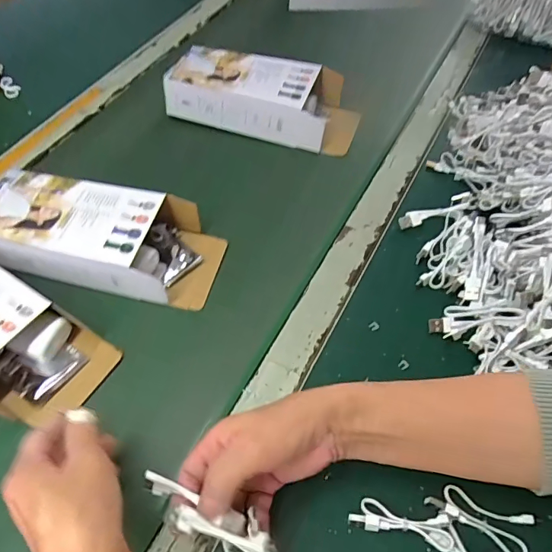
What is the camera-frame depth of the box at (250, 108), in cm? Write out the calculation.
Opposite edges: (163, 77), (360, 118)
True size parallel to the image plane ~ 27.3 cm
Apparent size = sqrt((360 - 163)**2 + (118 - 77)**2) = 201 px
Focal length ~ 450 px
Depth = focal length * true size / apparent size = 450 * 27.3 / 201 = 61.1 cm
